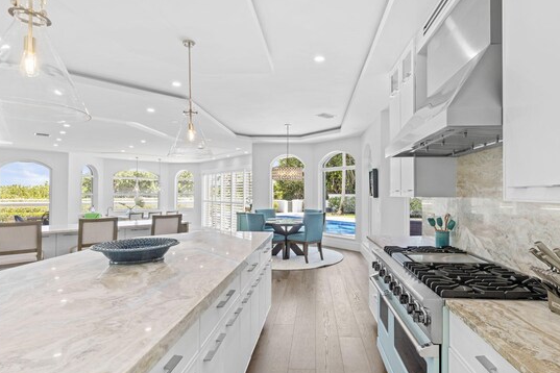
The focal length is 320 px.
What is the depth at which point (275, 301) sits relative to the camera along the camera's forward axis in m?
3.90

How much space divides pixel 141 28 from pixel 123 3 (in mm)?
370

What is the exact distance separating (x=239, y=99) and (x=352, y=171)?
3.57 metres

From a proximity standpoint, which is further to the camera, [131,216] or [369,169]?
[131,216]

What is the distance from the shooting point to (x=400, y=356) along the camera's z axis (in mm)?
1802

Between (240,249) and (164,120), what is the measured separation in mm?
4200

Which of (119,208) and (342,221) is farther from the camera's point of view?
(119,208)

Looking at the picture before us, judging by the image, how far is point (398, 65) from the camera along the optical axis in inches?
123

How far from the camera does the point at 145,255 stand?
186 centimetres

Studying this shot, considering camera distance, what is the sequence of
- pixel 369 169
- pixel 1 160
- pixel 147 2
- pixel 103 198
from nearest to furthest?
pixel 147 2 → pixel 369 169 → pixel 1 160 → pixel 103 198

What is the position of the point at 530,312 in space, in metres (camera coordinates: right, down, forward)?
(0.93, 0.47, 1.13)

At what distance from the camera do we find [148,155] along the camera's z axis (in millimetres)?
10902

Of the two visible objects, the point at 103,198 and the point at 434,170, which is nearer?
the point at 434,170

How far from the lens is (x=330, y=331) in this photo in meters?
3.01

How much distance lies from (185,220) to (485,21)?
40.4ft

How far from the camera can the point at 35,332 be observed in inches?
37.8

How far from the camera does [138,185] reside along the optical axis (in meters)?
12.5

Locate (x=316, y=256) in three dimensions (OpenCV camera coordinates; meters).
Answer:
(0.75, 1.42, 6.43)

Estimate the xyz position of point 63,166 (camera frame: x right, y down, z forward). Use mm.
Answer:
(-6386, -590, 10044)

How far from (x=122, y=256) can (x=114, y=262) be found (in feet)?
0.25

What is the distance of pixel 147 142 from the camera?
8.29 metres

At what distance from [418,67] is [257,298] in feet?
7.42

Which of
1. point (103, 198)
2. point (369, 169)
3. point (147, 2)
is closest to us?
point (147, 2)
